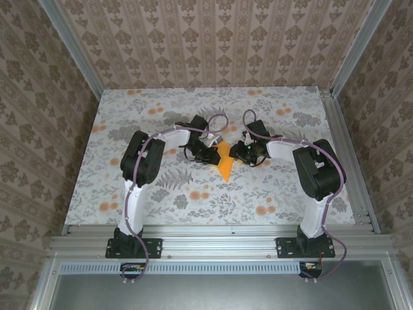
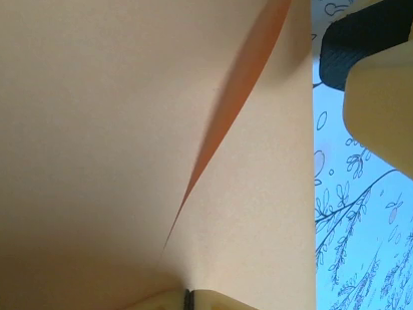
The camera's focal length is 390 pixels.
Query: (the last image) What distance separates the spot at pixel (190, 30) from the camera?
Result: 7.7 centimetres
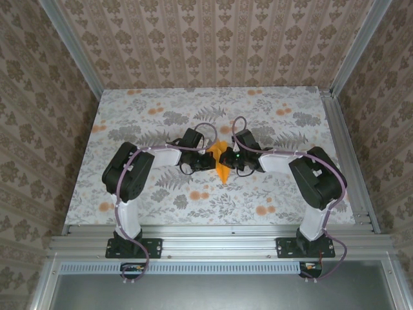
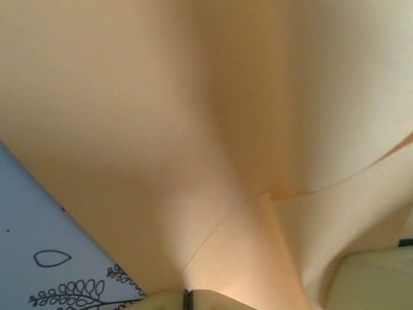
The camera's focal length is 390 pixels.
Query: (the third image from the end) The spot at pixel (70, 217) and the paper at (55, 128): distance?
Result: 1.6 centimetres
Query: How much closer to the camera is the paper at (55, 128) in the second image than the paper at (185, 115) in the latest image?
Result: 2.4 centimetres
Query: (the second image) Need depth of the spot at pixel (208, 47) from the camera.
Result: 8.1 centimetres
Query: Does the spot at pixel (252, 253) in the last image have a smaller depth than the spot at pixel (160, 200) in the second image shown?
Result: No
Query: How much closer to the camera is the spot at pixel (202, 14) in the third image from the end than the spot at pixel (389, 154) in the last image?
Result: 2.2 centimetres
